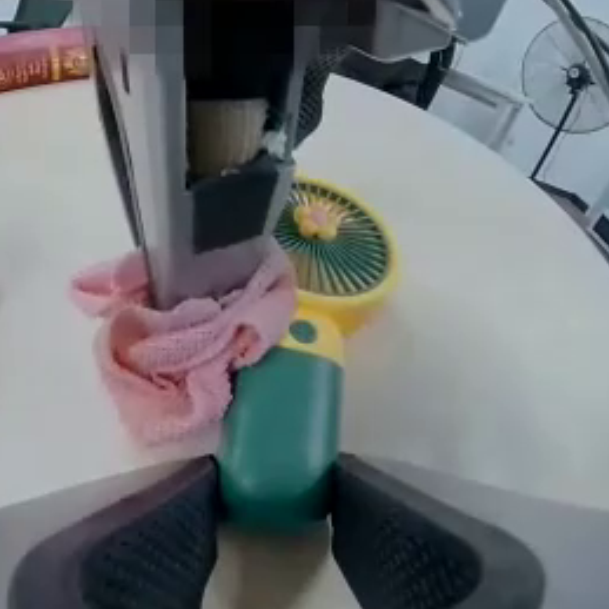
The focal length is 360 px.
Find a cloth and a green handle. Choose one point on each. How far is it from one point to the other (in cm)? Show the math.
Cloth: pixel (179, 351), depth ≈ 10.0 cm
Green handle: pixel (276, 440), depth ≈ 8.1 cm
Difference across the image ≈ 3.3 cm
Depth difference = 10.0 - 8.1 = 1.9 cm
Distance = √(difference across the image² + depth difference²) = √(3.3² + 1.9²) = 3.8 cm
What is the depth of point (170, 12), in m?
0.043
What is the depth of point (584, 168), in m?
2.766
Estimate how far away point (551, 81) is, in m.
1.961
